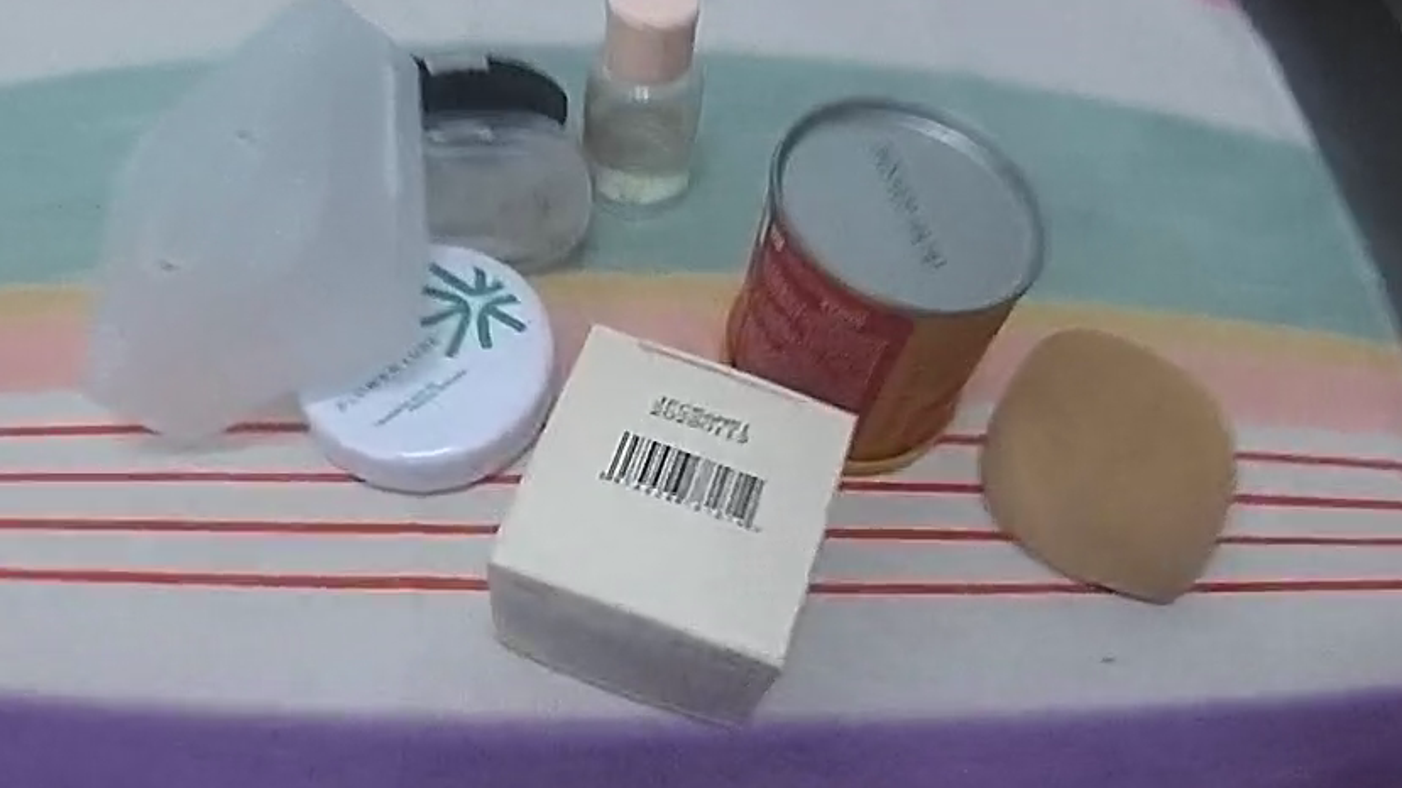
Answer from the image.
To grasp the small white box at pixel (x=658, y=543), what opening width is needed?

Probably around 5.0cm.

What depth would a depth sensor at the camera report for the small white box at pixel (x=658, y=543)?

Depth: 16.7cm.

